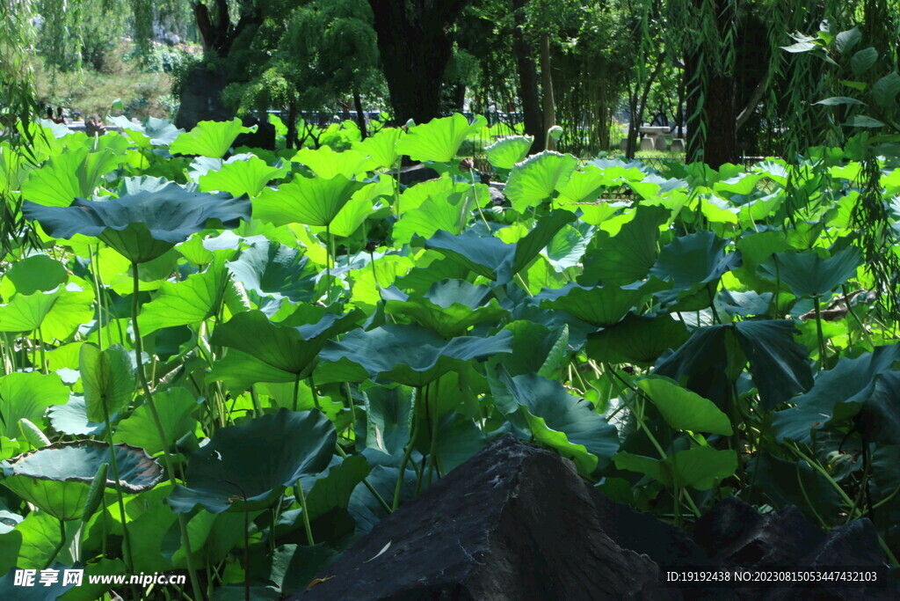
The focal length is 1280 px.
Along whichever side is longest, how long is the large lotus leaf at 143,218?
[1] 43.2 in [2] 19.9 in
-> 2
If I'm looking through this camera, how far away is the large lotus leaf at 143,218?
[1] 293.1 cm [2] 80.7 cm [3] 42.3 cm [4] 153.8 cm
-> 1
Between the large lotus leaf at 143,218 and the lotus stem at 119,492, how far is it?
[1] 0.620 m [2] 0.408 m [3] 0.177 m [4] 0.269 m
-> 1
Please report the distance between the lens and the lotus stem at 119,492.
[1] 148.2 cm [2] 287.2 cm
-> 2
